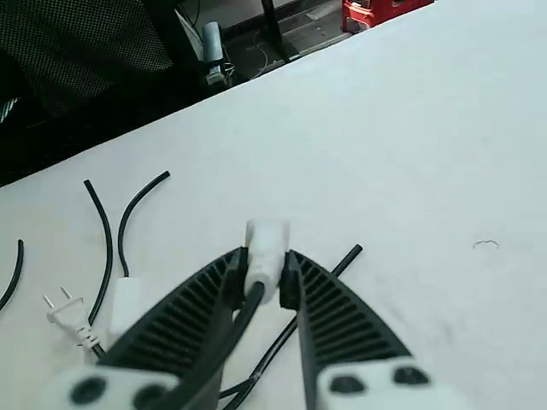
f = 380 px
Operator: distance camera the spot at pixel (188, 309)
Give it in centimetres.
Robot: About 9.9 centimetres.
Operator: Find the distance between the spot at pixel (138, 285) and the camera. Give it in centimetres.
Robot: 29.2 centimetres.
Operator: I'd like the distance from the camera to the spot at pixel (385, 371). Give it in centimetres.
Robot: I'd estimate 7.8 centimetres.
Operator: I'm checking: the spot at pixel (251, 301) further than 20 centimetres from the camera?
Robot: no
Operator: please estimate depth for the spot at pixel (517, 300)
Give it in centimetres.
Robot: It's about 22.0 centimetres away.
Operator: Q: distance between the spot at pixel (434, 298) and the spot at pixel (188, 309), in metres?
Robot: ~0.178 metres
